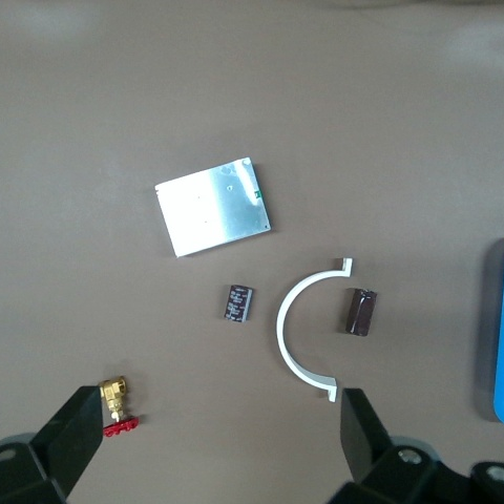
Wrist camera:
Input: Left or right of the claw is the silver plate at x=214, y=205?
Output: Left, as far as I can tell.
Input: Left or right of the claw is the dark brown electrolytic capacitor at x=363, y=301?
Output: Right, as far as I can tell.
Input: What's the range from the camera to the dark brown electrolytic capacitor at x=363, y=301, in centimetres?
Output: It's about 54.5cm away.
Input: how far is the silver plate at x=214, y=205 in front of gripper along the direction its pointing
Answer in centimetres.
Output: I'd say 37.7cm.
